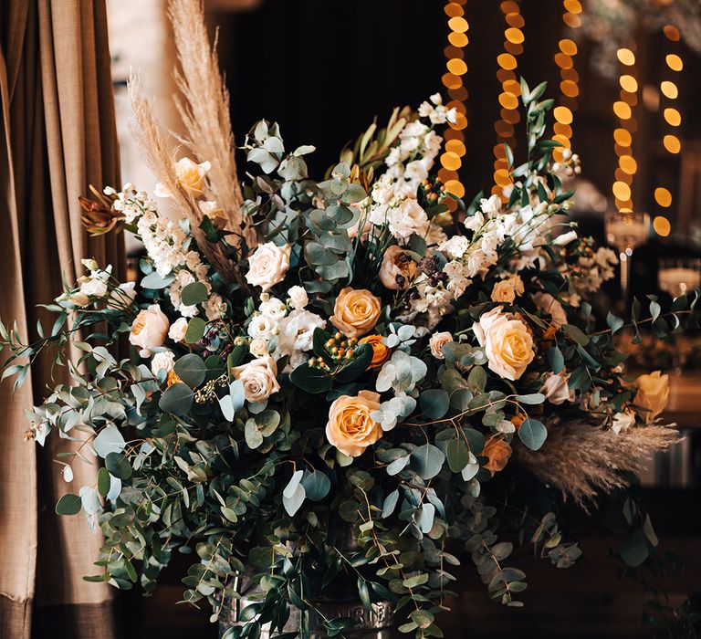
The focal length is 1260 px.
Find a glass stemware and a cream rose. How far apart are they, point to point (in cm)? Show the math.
Glass stemware: pixel (626, 241), depth ≈ 289.5 cm
Cream rose: pixel (505, 343), depth ≈ 172.0 cm
Offset across the image ≈ 47.5 cm
Depth offset = 289.5 − 172.0 = 117.5 cm
Distance = √(offset across the image² + depth offset²) = √(47.5² + 117.5²) = 126.7 cm
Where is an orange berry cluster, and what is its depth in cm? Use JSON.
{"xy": [336, 350], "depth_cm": 170.5}
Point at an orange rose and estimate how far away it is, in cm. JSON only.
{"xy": [353, 423], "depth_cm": 168.7}
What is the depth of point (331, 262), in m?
1.798
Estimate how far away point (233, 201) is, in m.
1.981
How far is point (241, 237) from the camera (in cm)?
191.2
